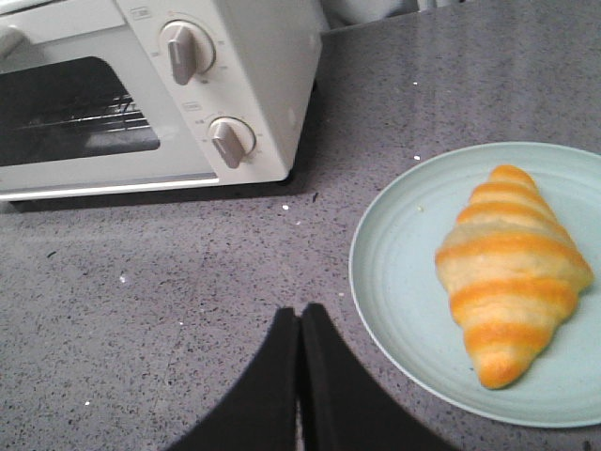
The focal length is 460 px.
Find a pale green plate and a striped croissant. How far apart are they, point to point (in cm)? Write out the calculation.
Pale green plate: at (393, 282), depth ≈ 31.7 cm
Striped croissant: at (510, 270), depth ≈ 25.4 cm
Difference across the image ≈ 5.4 cm
Depth difference = 31.7 − 25.4 = 6.3 cm
Distance = √(difference across the image² + depth difference²) = √(5.4² + 6.3²) = 8.3 cm
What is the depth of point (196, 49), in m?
0.296
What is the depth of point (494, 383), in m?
0.245
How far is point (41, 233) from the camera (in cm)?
46.5
